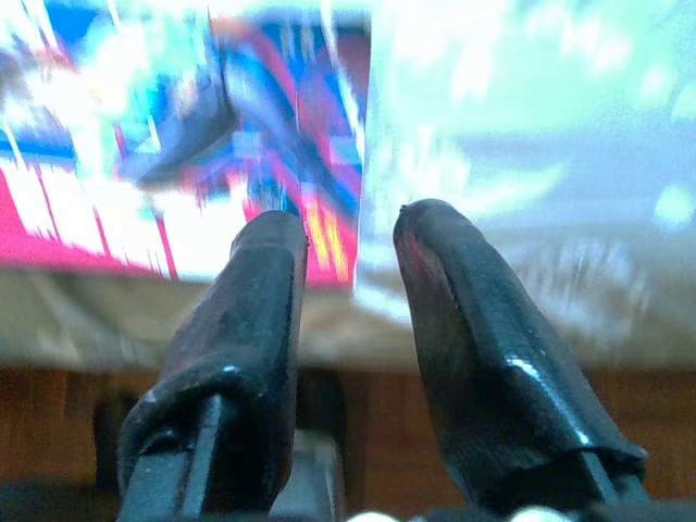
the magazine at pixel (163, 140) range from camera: 23.7 centimetres
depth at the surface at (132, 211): 23.6 centimetres
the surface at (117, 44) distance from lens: 23.9 centimetres
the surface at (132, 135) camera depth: 23.7 centimetres
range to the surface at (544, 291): 25.4 centimetres
